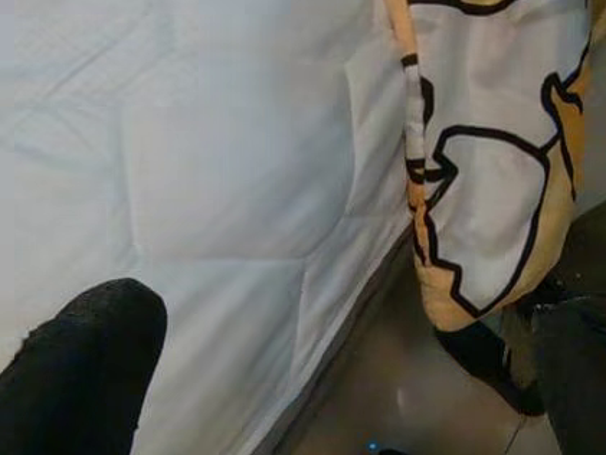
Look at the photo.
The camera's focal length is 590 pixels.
Quick sanity check: the spot at pixel 341,15 more than 17 centimeters out from the camera? (yes/no)
=> yes
Can you see whether the spot at pixel 143,369 or the spot at pixel 418,23 is farther from the camera?
=> The spot at pixel 418,23 is more distant.
I'd like to know which is nearer the camera: the spot at pixel 112,386 or the spot at pixel 246,213.
=> The spot at pixel 112,386, by the look of it.
Need depth of the spot at pixel 442,413 from the camera.
=> Looks like 80.8 centimeters.
How far does the spot at pixel 487,71 lie from the point of view of this shot?
=> 33.7 centimeters or so.
